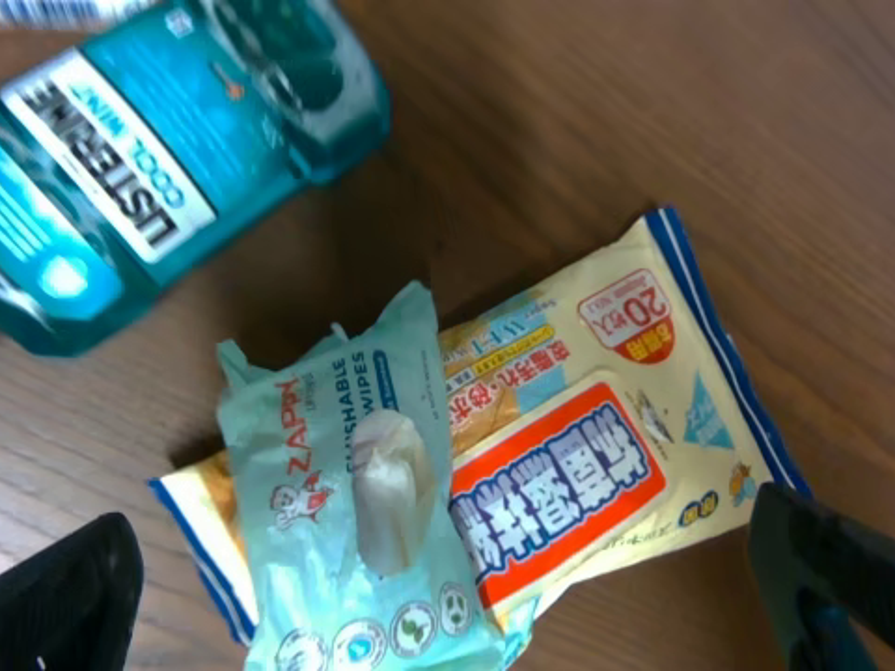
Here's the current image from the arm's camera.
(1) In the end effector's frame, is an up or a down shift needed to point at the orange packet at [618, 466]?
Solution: down
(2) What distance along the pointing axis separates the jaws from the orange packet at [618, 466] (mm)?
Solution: 98 millimeters
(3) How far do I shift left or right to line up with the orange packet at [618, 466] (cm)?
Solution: 6.5 centimeters right
